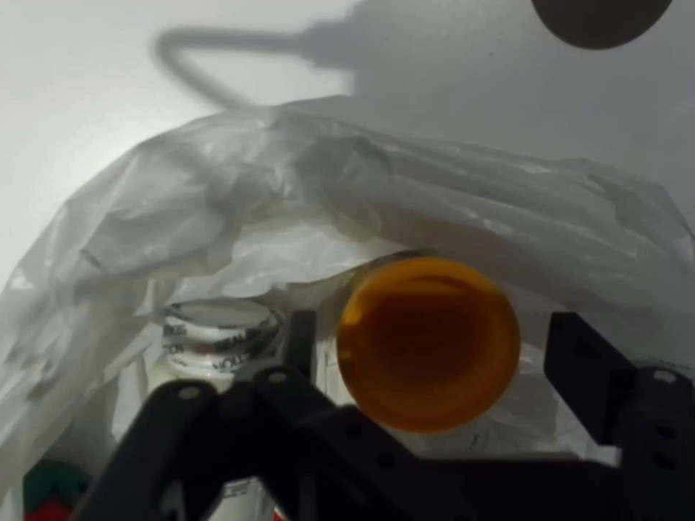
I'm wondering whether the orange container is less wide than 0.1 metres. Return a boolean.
true
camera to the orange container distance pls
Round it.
roughly 0.15 metres
